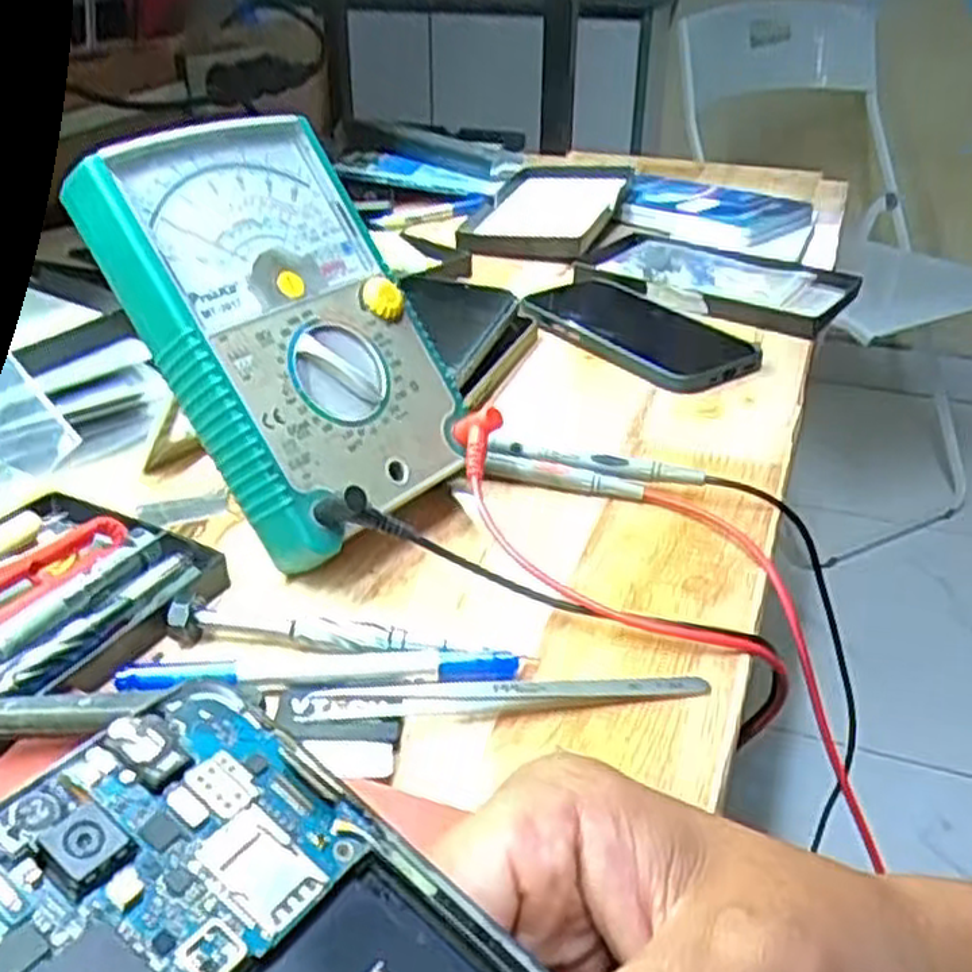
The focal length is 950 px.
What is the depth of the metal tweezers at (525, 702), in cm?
31.0
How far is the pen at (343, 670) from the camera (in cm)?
31.7
